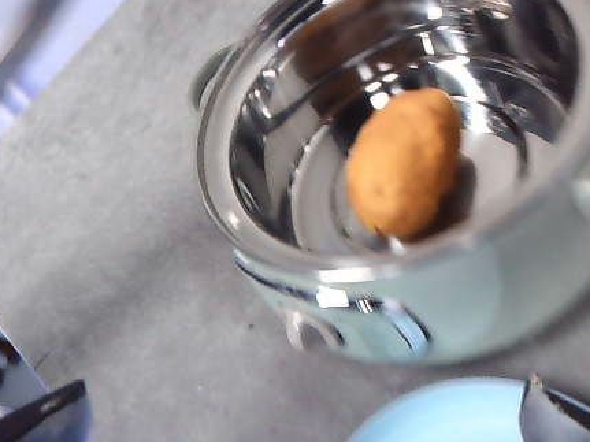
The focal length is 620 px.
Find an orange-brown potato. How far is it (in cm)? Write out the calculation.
Position in the image: (401, 164)
Endpoints: (392, 235), (412, 90)
Size in the image = √((412 − 392)² + (235 − 90)²) = 146 px
Physical size ≈ 8.8 cm
Depth = focal length × physical size ÷ size in the image = 620 × 8.8 ÷ 146 = 37.4 cm
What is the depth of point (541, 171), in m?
0.271
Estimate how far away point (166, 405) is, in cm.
47.3
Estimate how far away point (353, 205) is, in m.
0.375
